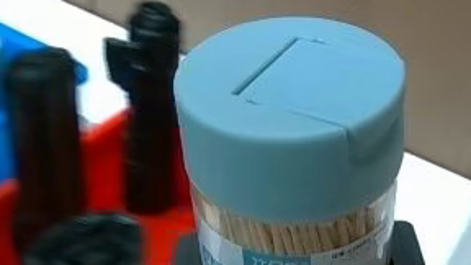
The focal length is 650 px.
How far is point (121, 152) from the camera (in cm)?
47.5
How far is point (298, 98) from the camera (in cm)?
11.7
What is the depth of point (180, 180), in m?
0.487
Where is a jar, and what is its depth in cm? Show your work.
Location: (288, 102)
Edge pixels: (193, 201), (393, 201)
Apparent size = 393 - 193 = 200 px
Physical size ~ 3.9 cm
Depth = focal length * physical size / apparent size = 650 * 3.9 / 200 = 12.7 cm
